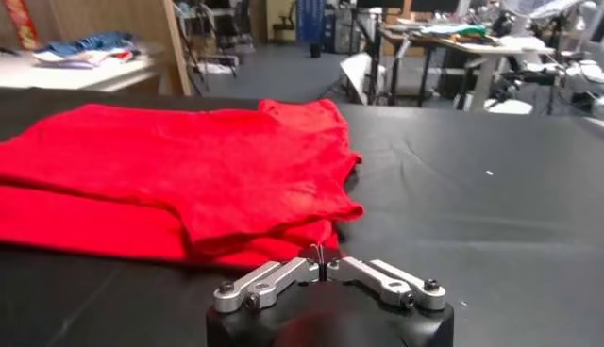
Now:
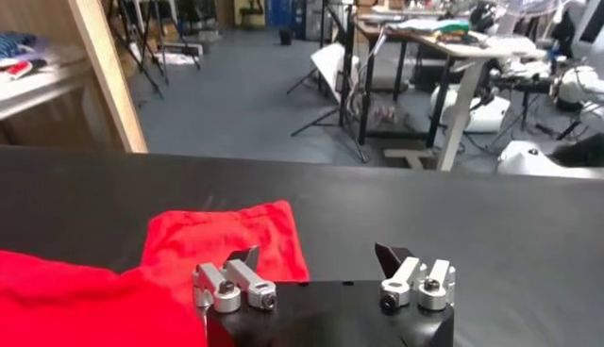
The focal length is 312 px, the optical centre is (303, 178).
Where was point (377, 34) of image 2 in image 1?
[401, 39]
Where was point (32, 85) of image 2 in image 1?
[133, 68]
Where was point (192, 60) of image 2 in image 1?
[230, 70]
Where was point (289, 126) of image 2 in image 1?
hidden
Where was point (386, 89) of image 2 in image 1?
[411, 95]
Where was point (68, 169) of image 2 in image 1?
[186, 103]
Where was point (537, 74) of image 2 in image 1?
[545, 68]
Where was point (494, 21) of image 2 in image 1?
[512, 26]
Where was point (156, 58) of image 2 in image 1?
[197, 68]
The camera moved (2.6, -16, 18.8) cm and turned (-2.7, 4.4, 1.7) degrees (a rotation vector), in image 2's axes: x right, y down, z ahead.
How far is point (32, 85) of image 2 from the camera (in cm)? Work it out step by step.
Match in image 1: (133, 68)
Lens distortion: small
Without the rotation = (133, 68) rotated by (2.7, -4.4, -1.7) degrees = (93, 51)
Disparity in x = 93 − 32 = 61 px
Pixels from centre = 93 − 303 = -210 px
Depth = (focal length × move right − pixels from centre × move ahead) / disparity = (312 × 2.6 − (-210) × 18.8) / 61 = (811.2 − (-3948)) / 61 = 4759.2 / 61 = 78.0 cm
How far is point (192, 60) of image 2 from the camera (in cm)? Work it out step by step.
Match in image 1: (230, 70)
Lens distortion: small
Without the rotation = (230, 70) rotated by (2.7, -4.4, -1.7) degrees = (199, 53)
Disparity in x = 199 − 192 = 7 px, too small to triangulate
Depth ≈ 412.3 cm
